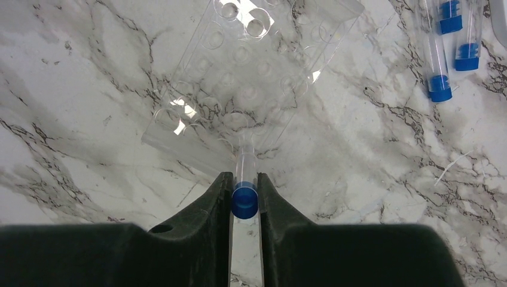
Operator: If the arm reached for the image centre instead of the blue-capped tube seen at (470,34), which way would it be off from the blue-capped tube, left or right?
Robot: left
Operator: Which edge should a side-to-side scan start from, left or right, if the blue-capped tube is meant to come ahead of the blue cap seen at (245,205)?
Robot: right
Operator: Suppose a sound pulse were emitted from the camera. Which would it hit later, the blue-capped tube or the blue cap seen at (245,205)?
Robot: the blue-capped tube
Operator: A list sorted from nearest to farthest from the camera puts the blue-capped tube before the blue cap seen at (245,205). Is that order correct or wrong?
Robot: wrong
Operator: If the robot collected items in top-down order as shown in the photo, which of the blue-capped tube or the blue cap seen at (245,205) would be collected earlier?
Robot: the blue-capped tube
